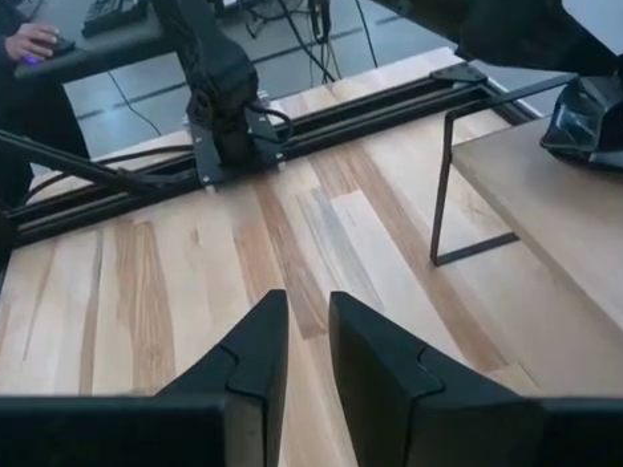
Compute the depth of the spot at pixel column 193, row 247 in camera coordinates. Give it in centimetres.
54 centimetres
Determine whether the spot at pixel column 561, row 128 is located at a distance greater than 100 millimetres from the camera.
yep
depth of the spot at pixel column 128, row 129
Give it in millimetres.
2013 millimetres
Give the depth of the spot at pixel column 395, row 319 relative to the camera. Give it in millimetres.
432 millimetres
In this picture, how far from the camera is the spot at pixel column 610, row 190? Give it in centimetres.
31 centimetres
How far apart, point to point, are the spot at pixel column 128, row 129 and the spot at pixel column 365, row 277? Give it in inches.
74 inches
